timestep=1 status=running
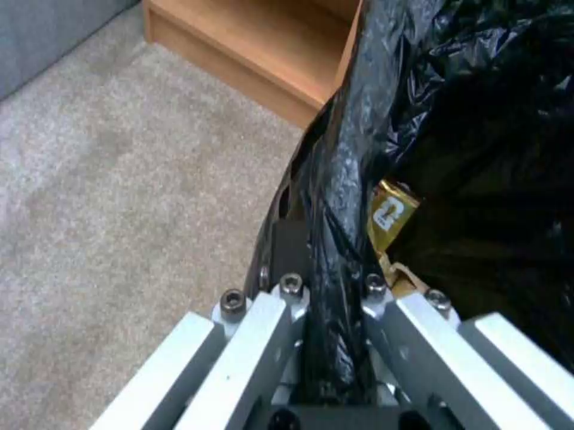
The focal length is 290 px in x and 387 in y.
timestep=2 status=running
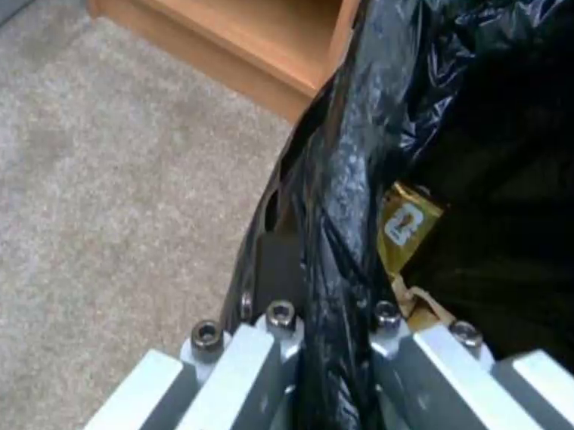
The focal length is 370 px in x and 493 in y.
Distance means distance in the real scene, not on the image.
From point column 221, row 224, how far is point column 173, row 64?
approximately 245 millimeters
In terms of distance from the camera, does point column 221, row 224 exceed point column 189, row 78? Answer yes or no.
no
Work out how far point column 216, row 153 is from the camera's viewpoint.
approximately 517 millimeters
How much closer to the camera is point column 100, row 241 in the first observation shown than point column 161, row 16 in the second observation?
183 millimeters
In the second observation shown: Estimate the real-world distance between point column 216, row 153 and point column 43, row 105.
approximately 231 millimeters
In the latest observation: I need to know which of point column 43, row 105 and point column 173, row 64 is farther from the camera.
point column 173, row 64
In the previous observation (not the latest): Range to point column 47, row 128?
approximately 441 millimeters
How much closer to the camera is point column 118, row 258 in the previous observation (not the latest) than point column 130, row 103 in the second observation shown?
146 millimeters
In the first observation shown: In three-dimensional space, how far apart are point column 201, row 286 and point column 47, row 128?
approximately 306 millimeters
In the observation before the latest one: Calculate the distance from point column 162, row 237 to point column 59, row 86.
approximately 287 millimeters
